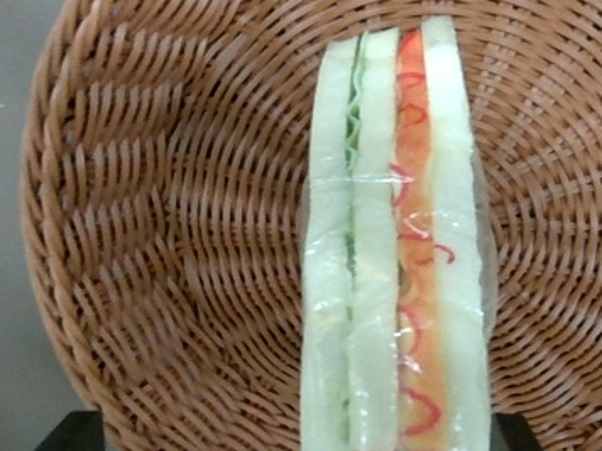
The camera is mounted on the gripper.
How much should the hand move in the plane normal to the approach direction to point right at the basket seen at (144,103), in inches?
Left by 2.5 inches and up by 3.1 inches

